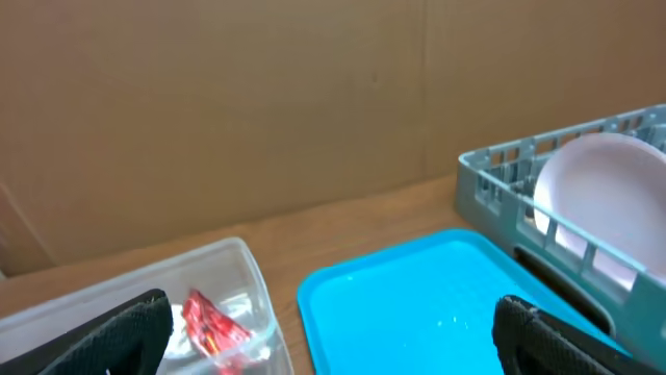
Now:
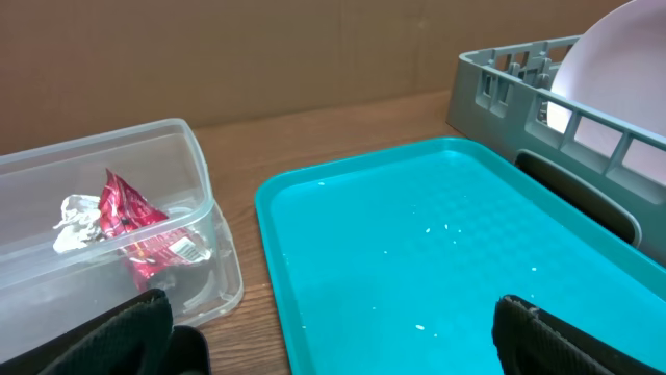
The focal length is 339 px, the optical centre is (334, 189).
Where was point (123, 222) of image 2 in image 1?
[203, 329]
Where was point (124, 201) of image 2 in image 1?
[202, 311]
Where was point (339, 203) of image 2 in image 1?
[365, 297]
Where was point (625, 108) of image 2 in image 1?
[594, 215]
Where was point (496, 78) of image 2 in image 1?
[490, 182]
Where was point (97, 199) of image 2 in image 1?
[180, 308]
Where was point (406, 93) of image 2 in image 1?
[417, 180]
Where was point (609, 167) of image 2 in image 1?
[583, 267]
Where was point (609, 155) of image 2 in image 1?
[581, 258]
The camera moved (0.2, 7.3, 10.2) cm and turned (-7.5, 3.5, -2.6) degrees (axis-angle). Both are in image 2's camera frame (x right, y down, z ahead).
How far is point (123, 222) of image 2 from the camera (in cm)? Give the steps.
Same point in image 1: (203, 329)
Lens distortion: small
Corrected for the turn = (203, 329) rotated by (7.5, -3.5, 2.6) degrees = (180, 276)
Shift in x = 180 - 123 = 57 px
Pixels from centre = 180 - 334 = -154 px
Depth = (focal length · move right - pixels from centre · move ahead) / shift = (339 · 0.2 - (-154) · 10.2) / 57 = (67.8 - (-1570.8)) / 57 = 1638.6 / 57 = 28.7 cm
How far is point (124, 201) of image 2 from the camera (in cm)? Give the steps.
Same point in image 1: (202, 311)
Lens distortion: small
Corrected for the turn = (202, 311) rotated by (7.5, -3.5, 2.6) degrees = (178, 259)
Shift in y = 259 - 201 = 58 px
Pixels from centre = 259 - 189 = 70 px
Depth = (focal length · move down - pixels from centre · move ahead) / shift = (339 · 7.3 - 70 · 10.2) / 58 = (2474.7 - 714) / 58 = 1760.7 / 58 = 30.4 cm
